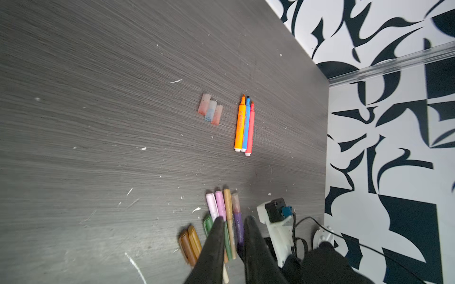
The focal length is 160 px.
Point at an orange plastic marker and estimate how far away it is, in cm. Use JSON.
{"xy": [242, 108], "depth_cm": 35.8}
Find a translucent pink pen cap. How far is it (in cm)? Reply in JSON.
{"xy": [218, 193], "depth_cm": 30.5}
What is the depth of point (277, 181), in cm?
45.0
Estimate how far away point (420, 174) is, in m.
0.52
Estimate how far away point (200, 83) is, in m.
0.30
